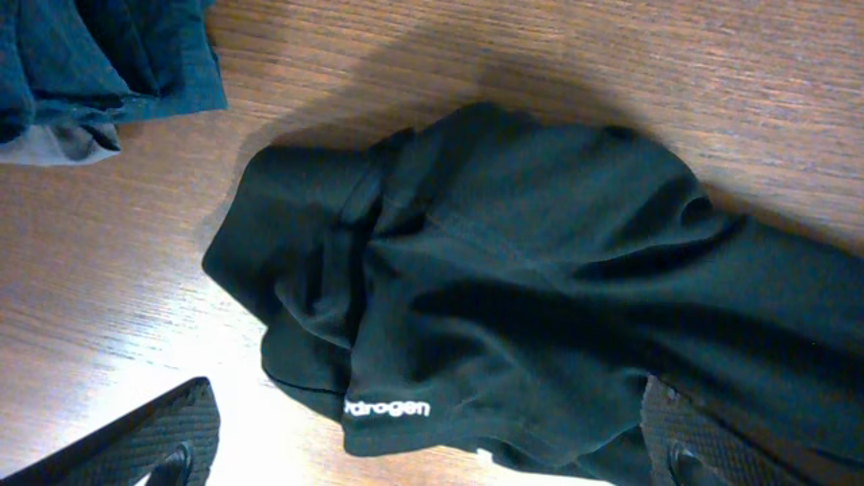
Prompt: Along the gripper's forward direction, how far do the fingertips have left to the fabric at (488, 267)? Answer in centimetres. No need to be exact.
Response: Approx. 11 cm.

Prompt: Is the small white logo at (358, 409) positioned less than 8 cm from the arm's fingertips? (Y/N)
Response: N.

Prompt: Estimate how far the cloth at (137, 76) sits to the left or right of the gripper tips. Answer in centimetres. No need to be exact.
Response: Left 13 cm.

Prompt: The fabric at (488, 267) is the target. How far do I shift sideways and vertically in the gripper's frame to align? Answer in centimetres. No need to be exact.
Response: Right 3 cm, then down 3 cm.

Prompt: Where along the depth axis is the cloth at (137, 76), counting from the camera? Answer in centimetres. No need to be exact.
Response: Approx. 18 cm.

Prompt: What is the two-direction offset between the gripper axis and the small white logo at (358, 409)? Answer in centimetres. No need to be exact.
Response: Left 4 cm, then down 9 cm.

